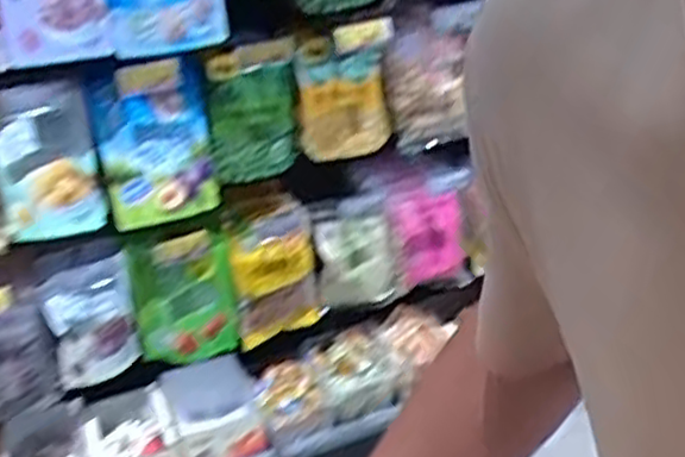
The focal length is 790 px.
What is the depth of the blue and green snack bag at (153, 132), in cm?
138.5
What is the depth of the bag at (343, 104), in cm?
156.9
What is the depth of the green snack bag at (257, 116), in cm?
150.1
